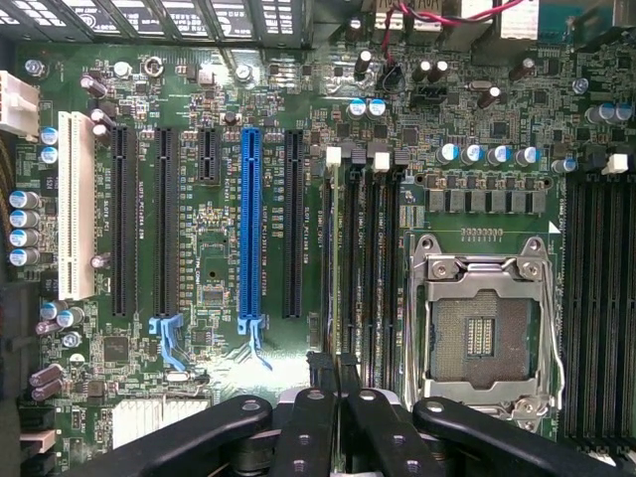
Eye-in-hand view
<question>Say whether the ram seen at (335,269) is located less than 8.9 cm from the camera that shot this. Reply YES or NO.</question>
<answer>NO</answer>
<question>the depth at the white clip seen at (333,155)?</question>
<answer>17.6 cm.</answer>
<question>How far from the camera would you say the processor socket seen at (482,333) is?</question>
<answer>19.7 cm, roughly.</answer>
